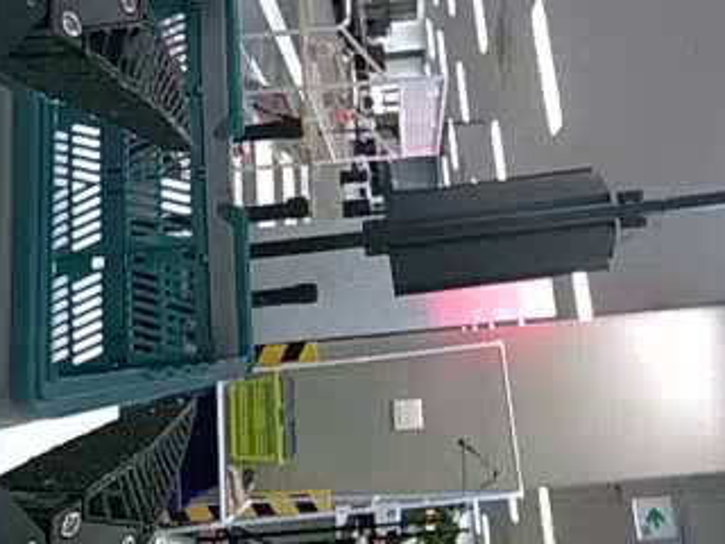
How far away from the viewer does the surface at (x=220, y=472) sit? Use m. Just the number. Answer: 1.79
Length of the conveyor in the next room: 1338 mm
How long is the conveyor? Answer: 1338 mm
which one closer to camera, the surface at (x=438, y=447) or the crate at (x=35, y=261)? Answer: crate at (x=35, y=261)
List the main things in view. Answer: Crates, black gripper fingers, striped tape, ceiling lights, a white-framed panel, a sign with an arrow
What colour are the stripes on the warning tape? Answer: Yellow and black
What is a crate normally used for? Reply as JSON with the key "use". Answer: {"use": "holding and carrying items"}
